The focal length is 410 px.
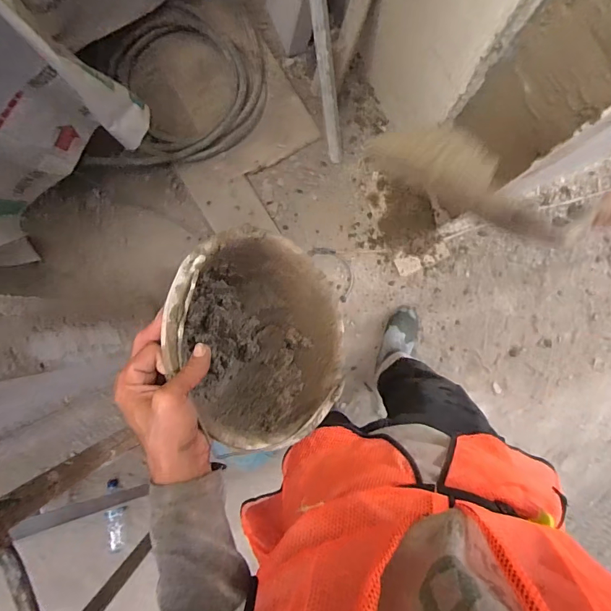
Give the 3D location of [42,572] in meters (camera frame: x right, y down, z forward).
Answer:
(-0.846, 0.858, 1.315)

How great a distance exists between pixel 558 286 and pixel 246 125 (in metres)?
1.245

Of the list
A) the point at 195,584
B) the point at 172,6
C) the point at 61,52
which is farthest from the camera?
the point at 172,6

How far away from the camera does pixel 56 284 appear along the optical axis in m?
1.416

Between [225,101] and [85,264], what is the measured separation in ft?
2.432

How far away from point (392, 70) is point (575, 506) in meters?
1.634

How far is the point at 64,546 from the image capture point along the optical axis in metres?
1.361

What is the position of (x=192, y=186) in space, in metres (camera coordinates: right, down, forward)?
(-0.388, -0.409, 1.406)

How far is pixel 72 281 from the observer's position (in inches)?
56.12

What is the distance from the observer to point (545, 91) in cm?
63.2

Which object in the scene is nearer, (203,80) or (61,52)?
(61,52)

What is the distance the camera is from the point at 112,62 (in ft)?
4.347

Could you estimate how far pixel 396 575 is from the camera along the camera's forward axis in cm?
30.4

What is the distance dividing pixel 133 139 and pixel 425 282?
3.336ft

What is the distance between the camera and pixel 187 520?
0.356 metres

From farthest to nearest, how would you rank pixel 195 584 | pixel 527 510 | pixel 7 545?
pixel 7 545 > pixel 527 510 > pixel 195 584

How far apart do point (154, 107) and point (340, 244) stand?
0.785m

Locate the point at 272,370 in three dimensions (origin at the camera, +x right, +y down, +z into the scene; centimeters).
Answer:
(-4.6, 8.9, 56.5)

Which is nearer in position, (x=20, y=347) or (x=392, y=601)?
(x=392, y=601)

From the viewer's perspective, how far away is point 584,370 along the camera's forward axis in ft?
4.816

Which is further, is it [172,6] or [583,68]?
[172,6]

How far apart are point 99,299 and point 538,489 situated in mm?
1388

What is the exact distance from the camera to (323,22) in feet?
3.615
